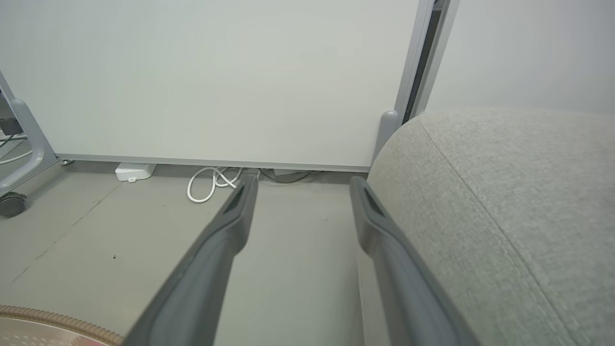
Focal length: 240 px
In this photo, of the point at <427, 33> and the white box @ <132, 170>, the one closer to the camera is the point at <427, 33>.
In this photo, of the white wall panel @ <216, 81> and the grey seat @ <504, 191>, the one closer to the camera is the grey seat.
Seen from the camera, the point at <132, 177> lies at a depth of 69 cm.
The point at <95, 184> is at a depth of 67 cm.
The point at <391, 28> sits 46 cm from the camera.
